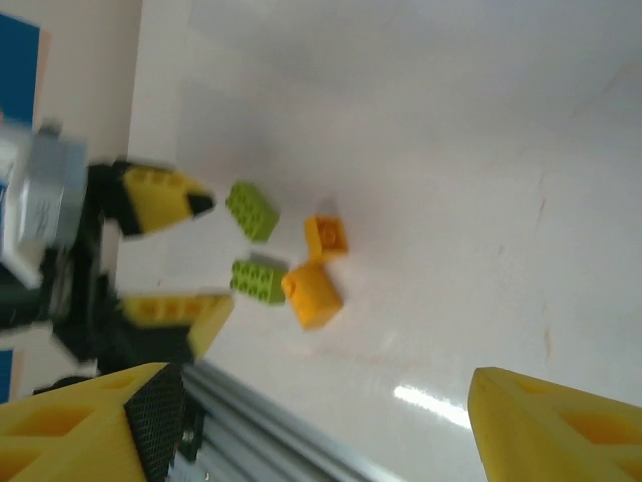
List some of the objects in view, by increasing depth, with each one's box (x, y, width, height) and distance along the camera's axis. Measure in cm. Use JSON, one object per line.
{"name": "orange toy block", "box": [305, 215, 43, 48], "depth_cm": 30.6}
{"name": "orange toy block", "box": [282, 262, 61, 68], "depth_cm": 31.0}
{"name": "green toy block", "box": [230, 260, 57, 44], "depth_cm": 35.7}
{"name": "green toy block", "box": [225, 182, 54, 60], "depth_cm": 37.8}

